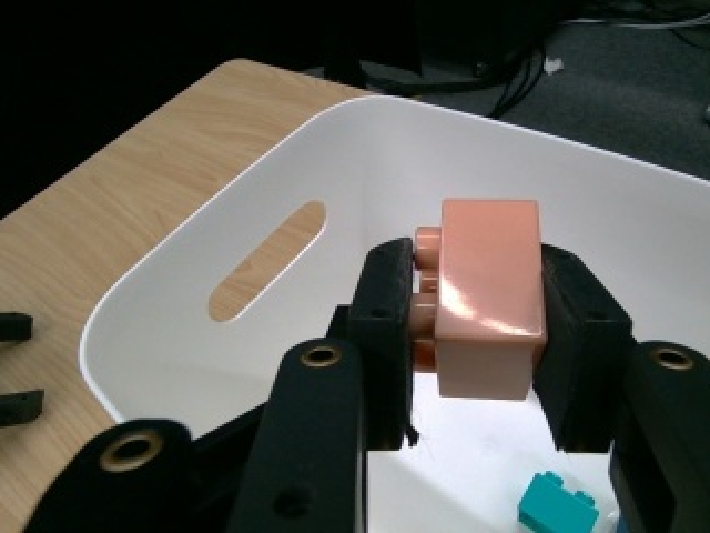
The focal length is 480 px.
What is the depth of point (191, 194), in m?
0.460
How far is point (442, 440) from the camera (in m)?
0.279
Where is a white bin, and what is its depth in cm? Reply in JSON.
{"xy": [693, 209], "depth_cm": 18.6}
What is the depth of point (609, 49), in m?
1.723
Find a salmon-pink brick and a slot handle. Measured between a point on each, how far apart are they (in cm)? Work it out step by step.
Salmon-pink brick: at (491, 298), depth ≈ 9.3 cm
Slot handle: at (269, 258), depth ≈ 39.3 cm
Gap across the image ≈ 14.2 cm
Depth gap = 39.3 - 9.3 = 30.0 cm
Straight-line distance = √(gap across the image² + depth gap²) = √(14.2² + 30.0²) = 33.2 cm
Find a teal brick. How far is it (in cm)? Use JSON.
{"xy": [558, 505], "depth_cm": 22.1}
